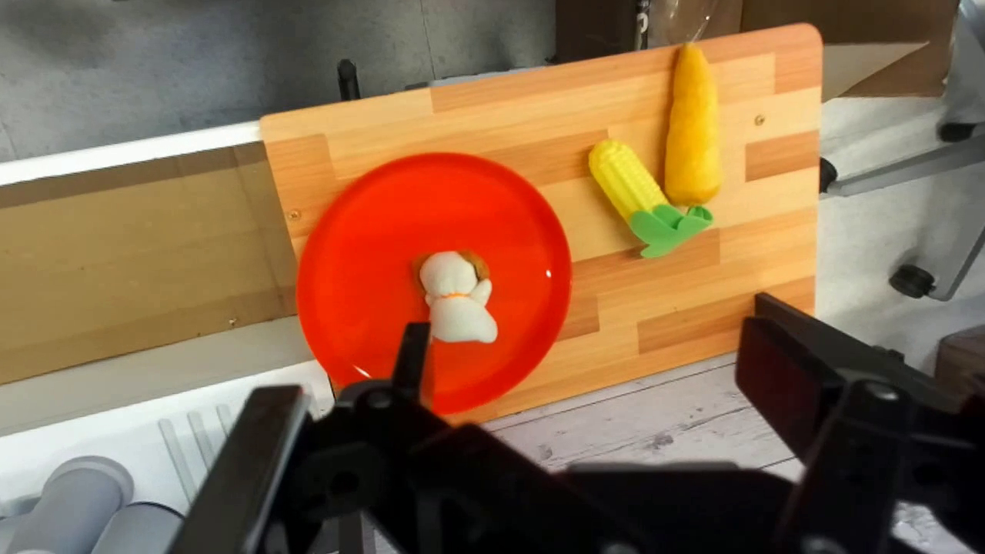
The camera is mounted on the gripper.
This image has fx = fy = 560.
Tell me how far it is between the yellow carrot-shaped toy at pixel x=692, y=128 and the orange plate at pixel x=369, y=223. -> 22.2 centimeters
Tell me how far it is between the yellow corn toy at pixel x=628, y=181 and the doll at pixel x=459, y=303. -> 13.6 centimeters
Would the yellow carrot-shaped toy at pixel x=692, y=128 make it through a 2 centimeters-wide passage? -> No
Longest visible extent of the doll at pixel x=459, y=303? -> 5.9 centimeters
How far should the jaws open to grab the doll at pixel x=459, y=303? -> 4.2 centimeters
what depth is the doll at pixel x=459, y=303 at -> 35.4 centimeters
